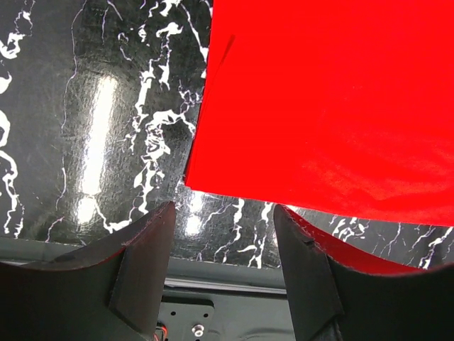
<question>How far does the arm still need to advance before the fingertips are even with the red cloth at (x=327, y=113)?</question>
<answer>161 millimeters.</answer>
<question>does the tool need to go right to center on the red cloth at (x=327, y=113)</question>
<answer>Yep.</answer>
